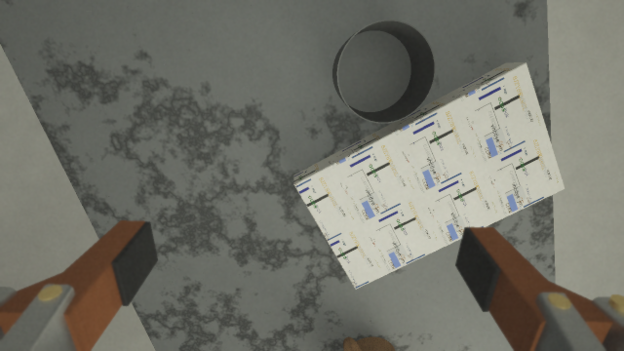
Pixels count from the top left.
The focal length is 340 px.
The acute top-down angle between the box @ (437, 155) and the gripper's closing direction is 29 degrees.
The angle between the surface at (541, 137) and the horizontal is 0 degrees.
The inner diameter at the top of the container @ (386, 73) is 8.3 centimeters.
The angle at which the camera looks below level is 72 degrees.
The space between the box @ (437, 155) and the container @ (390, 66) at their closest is 1.5 centimeters.
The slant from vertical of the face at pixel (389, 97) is 89 degrees.
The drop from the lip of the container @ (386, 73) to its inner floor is 5.4 centimeters.
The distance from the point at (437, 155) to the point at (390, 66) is 10.1 centimeters.
